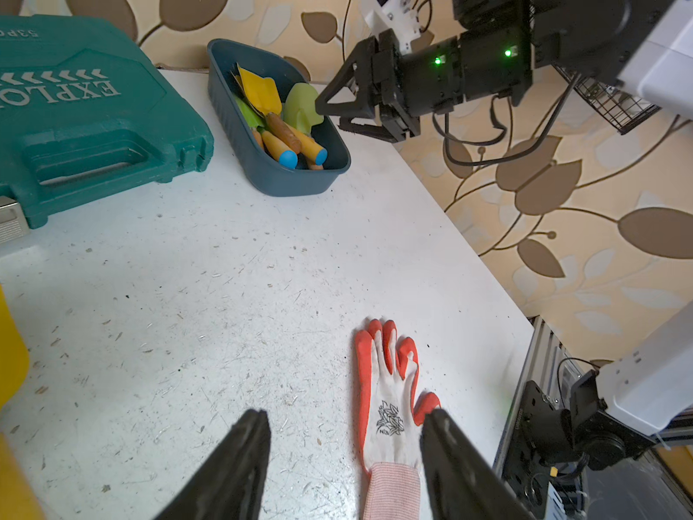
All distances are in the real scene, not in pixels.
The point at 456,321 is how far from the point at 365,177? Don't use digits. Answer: Twelve inches
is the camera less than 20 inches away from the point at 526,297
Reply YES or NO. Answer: NO
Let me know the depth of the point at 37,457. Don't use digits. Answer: Eight inches
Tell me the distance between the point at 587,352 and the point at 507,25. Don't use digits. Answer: Twenty-seven inches
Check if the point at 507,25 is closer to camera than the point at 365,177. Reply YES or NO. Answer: YES
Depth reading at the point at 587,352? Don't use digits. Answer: Twenty-six inches
